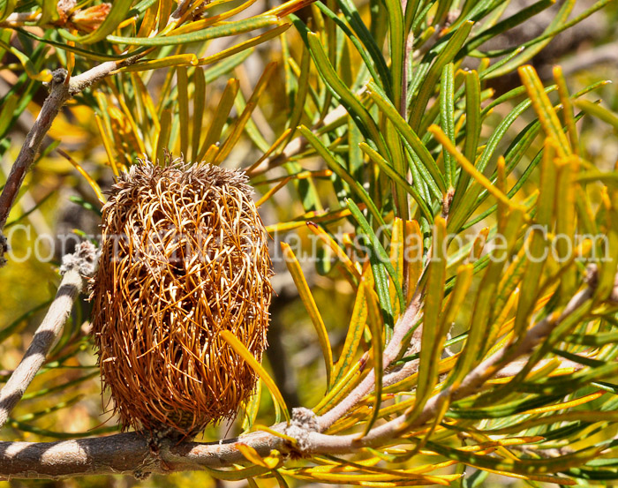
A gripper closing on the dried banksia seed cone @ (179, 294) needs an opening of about 6 centimeters.
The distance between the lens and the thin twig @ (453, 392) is 27 centimeters.
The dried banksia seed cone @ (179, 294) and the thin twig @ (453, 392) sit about 11 centimeters from each other.
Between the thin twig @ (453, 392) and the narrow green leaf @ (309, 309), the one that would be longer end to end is the thin twig.
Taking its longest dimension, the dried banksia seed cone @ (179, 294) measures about 9 centimeters.
